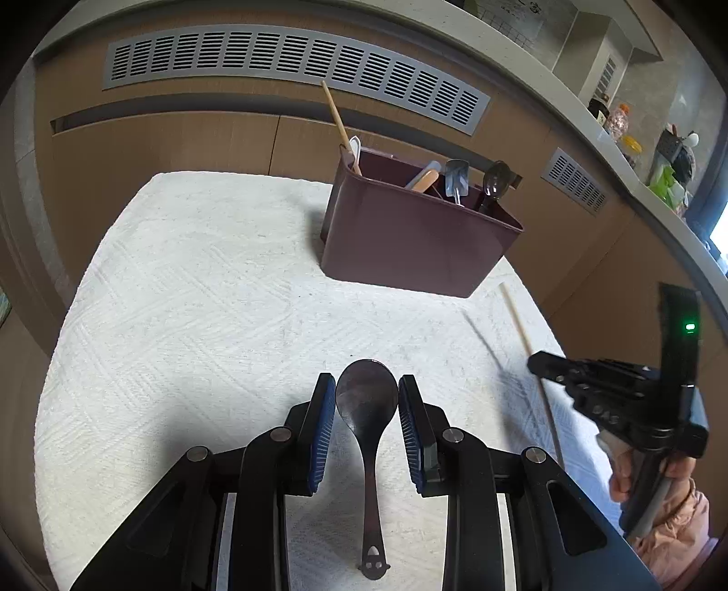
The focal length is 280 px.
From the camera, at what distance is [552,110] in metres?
0.316

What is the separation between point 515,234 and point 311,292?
20.4cm

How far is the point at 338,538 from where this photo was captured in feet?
0.395

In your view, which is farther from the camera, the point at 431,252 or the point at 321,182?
the point at 321,182

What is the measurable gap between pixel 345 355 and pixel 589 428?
311 millimetres

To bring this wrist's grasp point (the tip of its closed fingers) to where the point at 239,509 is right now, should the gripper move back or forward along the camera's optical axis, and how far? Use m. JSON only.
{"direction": "back", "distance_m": 0.084}

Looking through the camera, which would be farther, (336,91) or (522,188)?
(522,188)

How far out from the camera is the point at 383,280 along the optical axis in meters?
0.271

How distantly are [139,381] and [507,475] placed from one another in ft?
0.674

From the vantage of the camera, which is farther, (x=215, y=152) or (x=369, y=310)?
(x=215, y=152)

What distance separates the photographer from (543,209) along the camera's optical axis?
1.646 feet

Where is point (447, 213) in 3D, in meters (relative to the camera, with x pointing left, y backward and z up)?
(-0.069, -0.216, 0.077)

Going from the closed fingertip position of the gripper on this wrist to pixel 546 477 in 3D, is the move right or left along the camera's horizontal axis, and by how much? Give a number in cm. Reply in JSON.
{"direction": "right", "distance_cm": 4.9}

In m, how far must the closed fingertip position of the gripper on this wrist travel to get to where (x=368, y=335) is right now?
0.100

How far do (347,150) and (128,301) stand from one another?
0.755 ft

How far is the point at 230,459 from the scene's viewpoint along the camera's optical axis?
70 mm

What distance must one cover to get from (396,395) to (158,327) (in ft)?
0.577

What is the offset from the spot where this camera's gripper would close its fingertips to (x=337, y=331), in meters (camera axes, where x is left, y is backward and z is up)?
(0.021, -0.092, 0.016)

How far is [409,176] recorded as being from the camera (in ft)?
0.856

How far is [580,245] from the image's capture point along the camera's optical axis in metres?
0.614

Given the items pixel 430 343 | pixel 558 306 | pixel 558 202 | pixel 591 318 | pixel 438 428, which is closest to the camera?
pixel 438 428

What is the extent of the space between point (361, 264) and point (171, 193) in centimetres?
25.9

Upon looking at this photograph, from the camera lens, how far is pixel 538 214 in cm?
51.1

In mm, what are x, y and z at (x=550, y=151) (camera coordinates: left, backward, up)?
(-362, -391, 304)

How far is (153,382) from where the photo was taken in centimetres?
14.3

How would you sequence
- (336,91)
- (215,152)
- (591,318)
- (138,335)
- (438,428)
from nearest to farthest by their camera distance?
(438,428) < (138,335) < (336,91) < (215,152) < (591,318)

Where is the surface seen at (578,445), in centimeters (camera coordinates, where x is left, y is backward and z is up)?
(-23.7, -21.3, -15.3)
